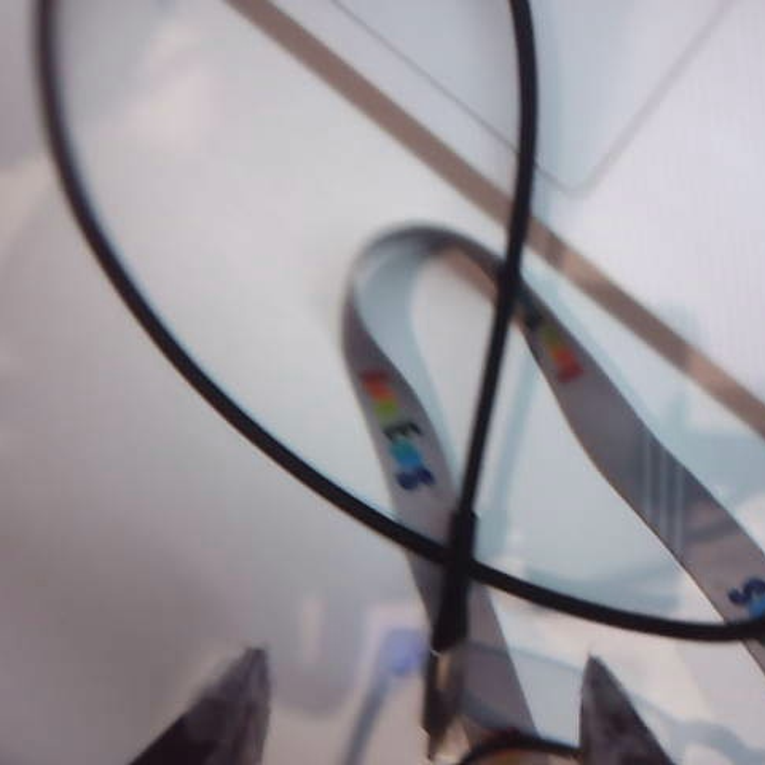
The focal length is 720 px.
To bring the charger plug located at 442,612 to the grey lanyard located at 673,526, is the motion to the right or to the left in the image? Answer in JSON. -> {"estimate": "right"}
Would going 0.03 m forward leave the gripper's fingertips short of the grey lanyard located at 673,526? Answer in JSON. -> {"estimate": true}
